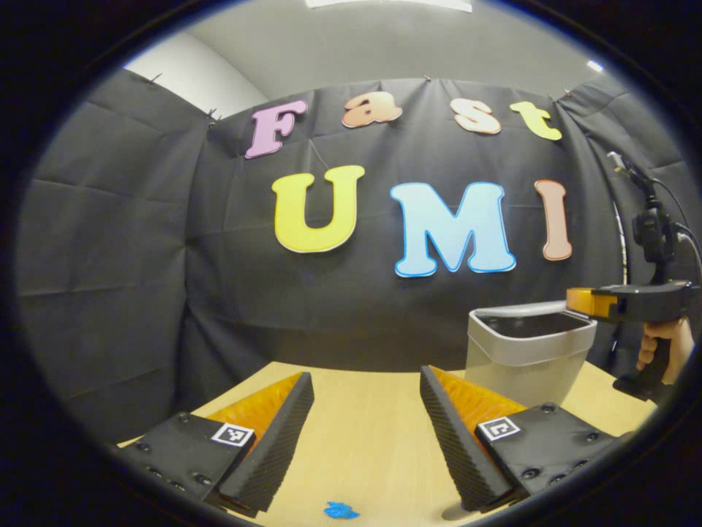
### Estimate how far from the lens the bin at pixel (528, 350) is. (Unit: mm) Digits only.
245

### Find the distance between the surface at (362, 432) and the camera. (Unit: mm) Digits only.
395

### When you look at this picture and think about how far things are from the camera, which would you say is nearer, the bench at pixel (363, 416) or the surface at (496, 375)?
surface at (496, 375)

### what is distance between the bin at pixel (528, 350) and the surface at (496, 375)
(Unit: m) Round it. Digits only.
0.07

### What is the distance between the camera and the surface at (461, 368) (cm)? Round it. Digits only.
67

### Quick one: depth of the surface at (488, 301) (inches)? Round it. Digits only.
25

